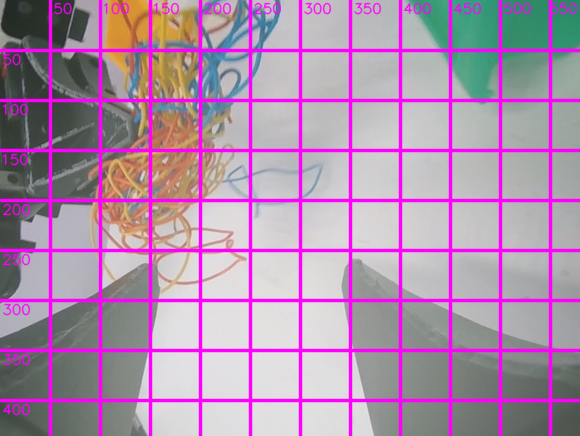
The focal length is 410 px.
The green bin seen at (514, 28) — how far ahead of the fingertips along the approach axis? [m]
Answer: approximately 0.049 meters
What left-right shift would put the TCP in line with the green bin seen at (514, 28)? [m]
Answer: 0.085 meters to the right
